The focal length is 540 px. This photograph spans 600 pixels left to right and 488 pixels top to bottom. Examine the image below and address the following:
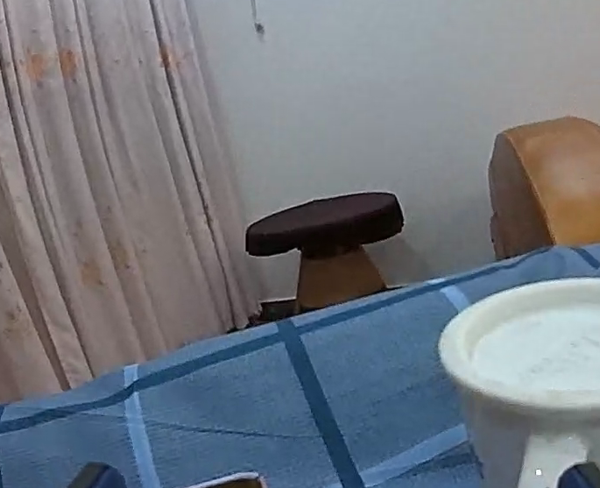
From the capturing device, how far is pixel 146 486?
0.266m

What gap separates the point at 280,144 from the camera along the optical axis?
2535 mm

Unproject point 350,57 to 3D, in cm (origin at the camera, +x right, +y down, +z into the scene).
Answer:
(21.7, -85.0, 232.8)

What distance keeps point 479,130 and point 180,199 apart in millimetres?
1317

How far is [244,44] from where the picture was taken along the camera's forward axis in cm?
243.4

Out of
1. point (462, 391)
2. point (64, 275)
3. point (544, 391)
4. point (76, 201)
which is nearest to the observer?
point (544, 391)

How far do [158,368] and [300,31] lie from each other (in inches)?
90.24

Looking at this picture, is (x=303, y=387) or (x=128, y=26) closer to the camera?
(x=303, y=387)

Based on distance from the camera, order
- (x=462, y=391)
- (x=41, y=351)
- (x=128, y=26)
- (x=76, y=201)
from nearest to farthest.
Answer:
1. (x=462, y=391)
2. (x=41, y=351)
3. (x=76, y=201)
4. (x=128, y=26)

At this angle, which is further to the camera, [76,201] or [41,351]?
[76,201]

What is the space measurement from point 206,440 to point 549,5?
2347mm

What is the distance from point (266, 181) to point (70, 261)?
1.229m

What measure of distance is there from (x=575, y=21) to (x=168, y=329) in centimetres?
213.2

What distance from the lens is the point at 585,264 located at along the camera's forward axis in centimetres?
32.0

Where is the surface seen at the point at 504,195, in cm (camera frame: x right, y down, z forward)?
(60.4, -15.6, 152.4)

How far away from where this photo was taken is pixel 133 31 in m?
2.006

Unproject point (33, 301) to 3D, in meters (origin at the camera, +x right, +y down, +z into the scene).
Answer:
(-0.752, 0.141, 1.379)

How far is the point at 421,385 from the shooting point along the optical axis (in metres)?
0.283

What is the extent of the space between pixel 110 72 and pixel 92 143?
0.334 metres

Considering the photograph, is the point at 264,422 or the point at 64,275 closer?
the point at 264,422

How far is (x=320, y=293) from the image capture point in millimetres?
2078

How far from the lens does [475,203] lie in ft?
7.748

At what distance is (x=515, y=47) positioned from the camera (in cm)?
209.5
